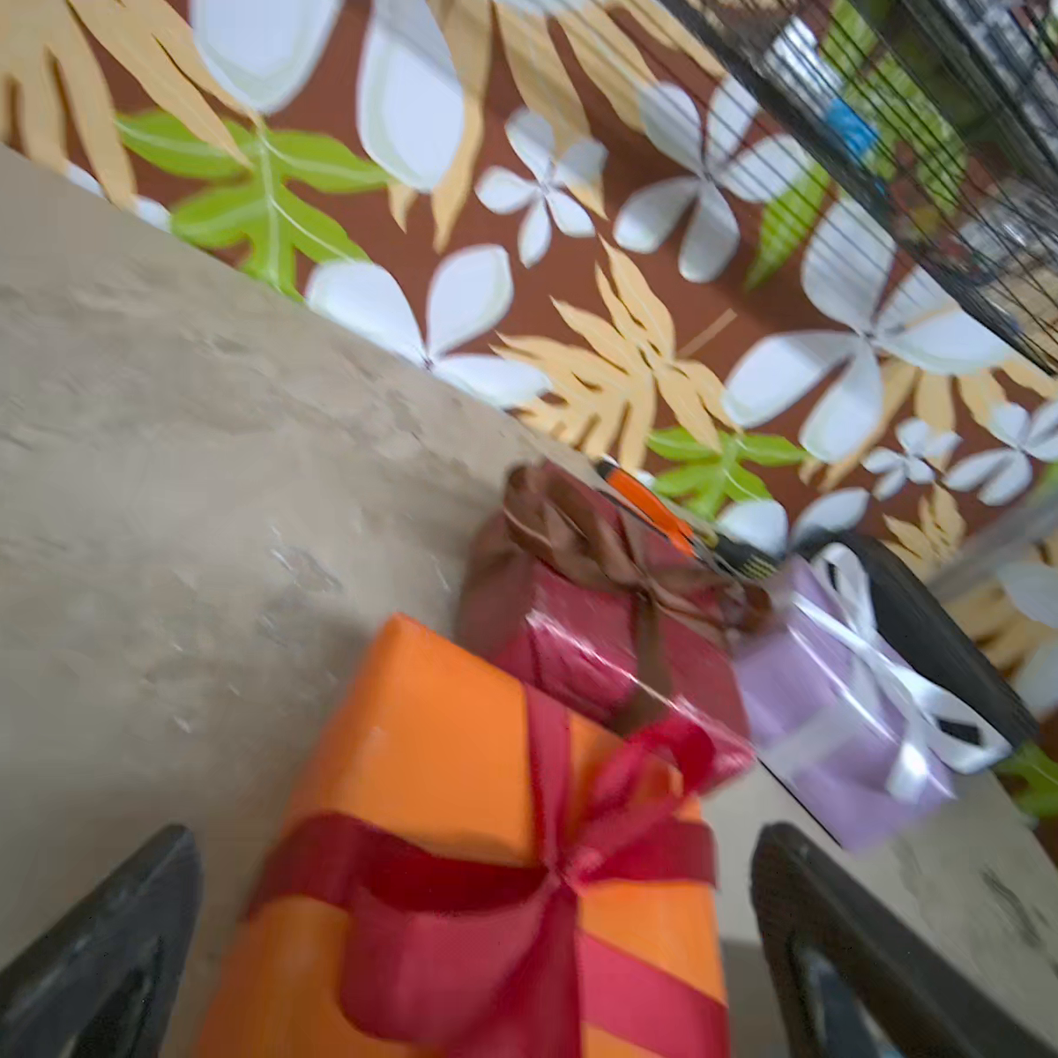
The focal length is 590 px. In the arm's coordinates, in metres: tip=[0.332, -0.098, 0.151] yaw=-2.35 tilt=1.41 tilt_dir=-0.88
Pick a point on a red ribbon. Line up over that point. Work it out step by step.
Red ribbon: pixel (474, 972)
Spot straight below the gripper: (337, 977)
Error right in the image ≈ 0.019 m
Error up in the image ≈ -0.002 m
Image right, in the arm's axes = (cos(yaw), sin(yaw)) = (cos(-2.35), sin(-2.35)) = (-0.703, -0.711)
Image up, in the arm's axes = (-sin(yaw), cos(yaw)) = (0.711, -0.703)
Move = error right · image right + error up · image up = 0.019 · (-0.703, -0.711) + (-0.002) · (0.711, -0.703) = (-0.015, -0.012) m
Target = tip + move = (0.332, -0.098) + (-0.015, -0.012) = (0.317, -0.110) m
Distance to move = √((-0.015)² + (-0.012)²) = 0.019 m
Lined up already (within 0.02 m)? 0.019 < 0.02, so yes
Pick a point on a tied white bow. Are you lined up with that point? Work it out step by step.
Tied white bow: pixel (944, 733)
Spot straight below the gripper: (337, 977)
Error right in the image ≈ 0.367 m
Error up in the image ≈ 0.176 m
Image right, in the arm's axes = (cos(yaw), sin(yaw)) = (cos(-2.35), sin(-2.35)) = (-0.703, -0.711)
Image up, in the arm's axes = (-sin(yaw), cos(yaw)) = (0.711, -0.703)
Move = error right · image right + error up · image up = 0.367 · (-0.703, -0.711) + 0.176 · (0.711, -0.703) = (-0.133, -0.385) m
Target = tip + move = (0.332, -0.098) + (-0.133, -0.385) = (0.199, -0.483) m
Distance to move = √((-0.133)² + (-0.385)²) = 0.407 m
Lined up (within 0.02 m)? 0.407 ≥ 0.02, so no
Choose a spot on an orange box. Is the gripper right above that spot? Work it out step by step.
Orange box: pixel (421, 762)
Spot straight below the gripper: (337, 977)
Error right in the image ≈ 0.015 m
Error up in the image ≈ 0.052 m
Image right, in the arm's axes = (cos(yaw), sin(yaw)) = (cos(-2.35), sin(-2.35)) = (-0.703, -0.711)
Image up, in the arm's axes = (-sin(yaw), cos(yaw)) = (0.711, -0.703)
Move = error right · image right + error up · image up = 0.015 · (-0.703, -0.711) + 0.052 · (0.711, -0.703) = (0.026, -0.047) m
Target = tip + move = (0.332, -0.098) + (0.026, -0.047) = (0.358, -0.145) m
Distance to move = √(0.026² + (-0.047)²) = 0.054 m
Lined up (within 0.02 m)? 0.054 ≥ 0.02, so no
